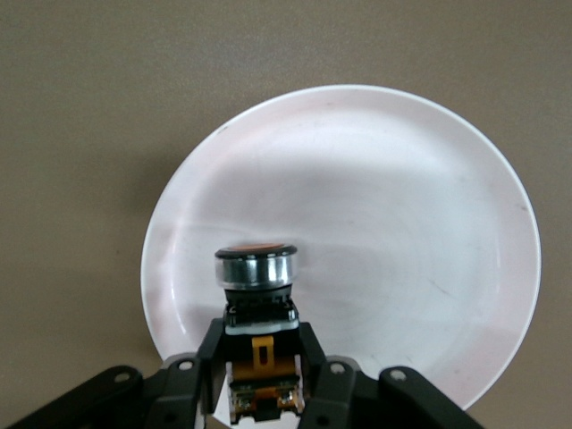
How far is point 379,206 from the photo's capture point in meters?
0.17

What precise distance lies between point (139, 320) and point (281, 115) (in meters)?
0.13

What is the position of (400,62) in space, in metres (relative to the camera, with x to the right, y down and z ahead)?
(0.051, -0.070, 0.157)

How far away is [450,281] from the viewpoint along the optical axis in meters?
0.18

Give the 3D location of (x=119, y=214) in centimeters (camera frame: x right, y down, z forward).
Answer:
(-8.4, 0.0, 17.2)

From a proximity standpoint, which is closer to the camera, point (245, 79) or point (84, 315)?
point (245, 79)

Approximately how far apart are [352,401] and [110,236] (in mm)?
138

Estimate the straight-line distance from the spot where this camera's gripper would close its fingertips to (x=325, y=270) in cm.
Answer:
4.6

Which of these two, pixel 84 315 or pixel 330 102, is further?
pixel 84 315

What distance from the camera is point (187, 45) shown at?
0.506 feet

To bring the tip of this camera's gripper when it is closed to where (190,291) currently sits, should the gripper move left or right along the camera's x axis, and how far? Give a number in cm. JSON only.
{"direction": "left", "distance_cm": 3.8}

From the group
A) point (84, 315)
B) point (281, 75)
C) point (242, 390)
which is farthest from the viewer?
point (84, 315)

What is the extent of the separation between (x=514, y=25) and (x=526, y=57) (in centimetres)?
1.6

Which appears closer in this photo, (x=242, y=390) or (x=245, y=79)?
(x=242, y=390)

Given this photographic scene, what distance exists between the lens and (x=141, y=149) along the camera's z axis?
16.5cm

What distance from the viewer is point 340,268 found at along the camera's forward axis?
176 millimetres

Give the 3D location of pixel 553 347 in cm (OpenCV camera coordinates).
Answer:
(15.0, 7.4, 19.3)

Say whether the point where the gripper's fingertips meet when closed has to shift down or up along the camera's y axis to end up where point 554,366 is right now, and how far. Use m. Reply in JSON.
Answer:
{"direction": "down", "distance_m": 0.027}

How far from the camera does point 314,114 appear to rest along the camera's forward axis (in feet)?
0.51

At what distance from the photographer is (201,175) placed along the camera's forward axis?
158 mm

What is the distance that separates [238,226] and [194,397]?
0.09m

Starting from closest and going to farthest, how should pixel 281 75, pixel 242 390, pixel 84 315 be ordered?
1. pixel 242 390
2. pixel 281 75
3. pixel 84 315

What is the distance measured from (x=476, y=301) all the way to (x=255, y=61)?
0.532 ft

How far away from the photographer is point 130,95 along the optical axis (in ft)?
0.52

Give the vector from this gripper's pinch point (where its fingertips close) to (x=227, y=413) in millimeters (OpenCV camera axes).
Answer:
(-20, 41, 11)

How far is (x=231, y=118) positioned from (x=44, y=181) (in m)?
0.10

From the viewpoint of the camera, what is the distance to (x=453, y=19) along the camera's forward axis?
0.15 m
